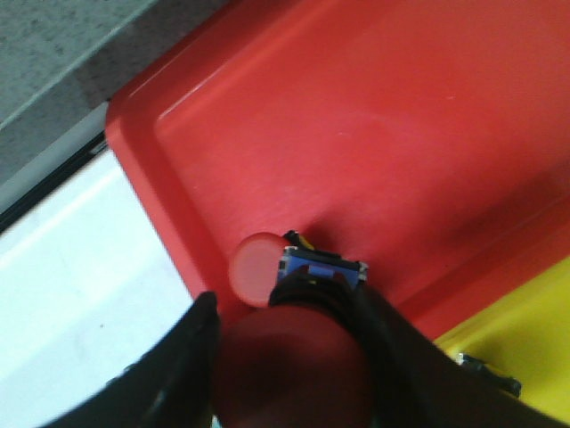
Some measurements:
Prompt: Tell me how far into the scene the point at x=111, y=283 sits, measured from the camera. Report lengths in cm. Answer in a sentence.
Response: The point at x=111, y=283 sits 34.1 centimeters from the camera.

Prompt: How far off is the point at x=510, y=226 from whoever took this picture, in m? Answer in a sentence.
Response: The point at x=510, y=226 appears at a camera distance of 0.264 meters.

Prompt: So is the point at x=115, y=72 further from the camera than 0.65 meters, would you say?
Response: No

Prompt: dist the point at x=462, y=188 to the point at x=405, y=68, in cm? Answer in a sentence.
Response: A straight line from the point at x=462, y=188 to the point at x=405, y=68 would be 8.9 centimeters long.

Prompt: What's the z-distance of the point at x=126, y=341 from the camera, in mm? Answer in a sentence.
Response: From where the picture was taken, the point at x=126, y=341 is about 332 millimeters away.

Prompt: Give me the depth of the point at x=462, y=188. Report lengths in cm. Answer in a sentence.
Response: Looking through the camera, the point at x=462, y=188 is about 27.4 centimeters away.

